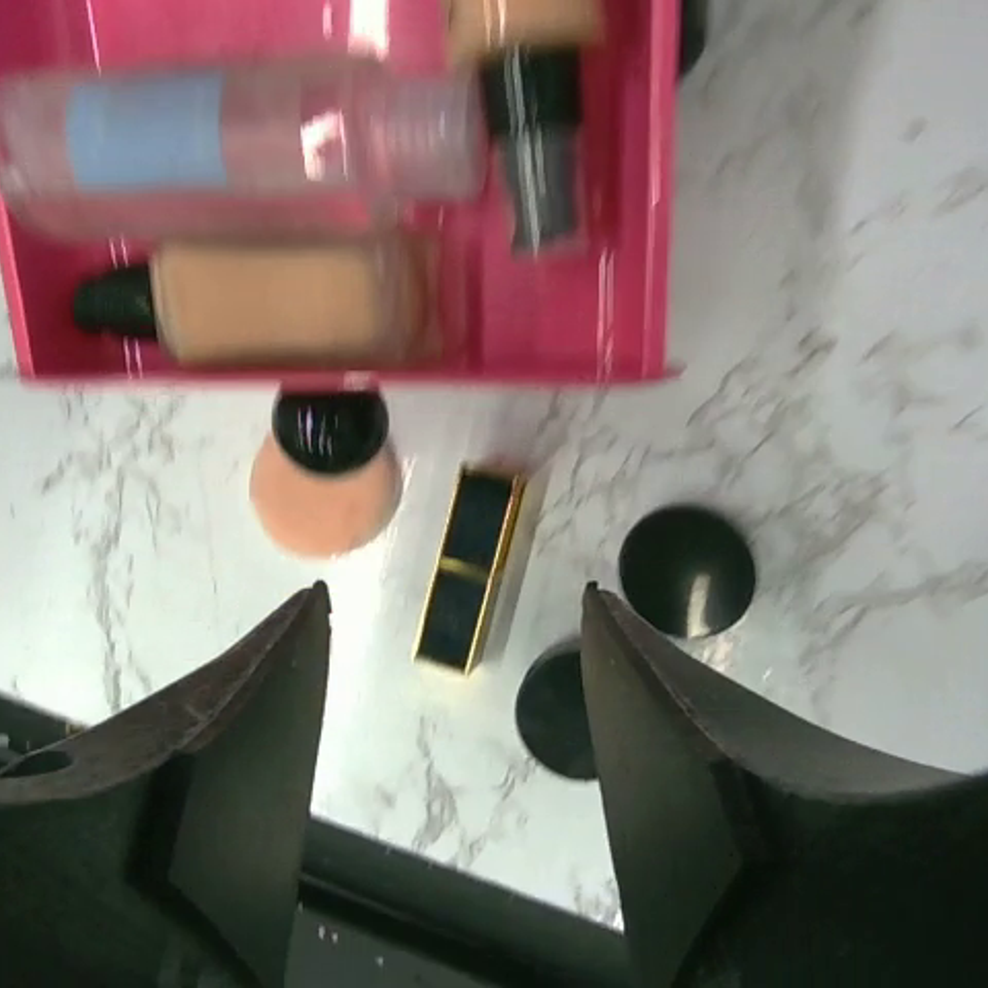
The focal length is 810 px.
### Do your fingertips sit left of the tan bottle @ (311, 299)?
No

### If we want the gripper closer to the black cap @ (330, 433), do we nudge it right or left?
Left

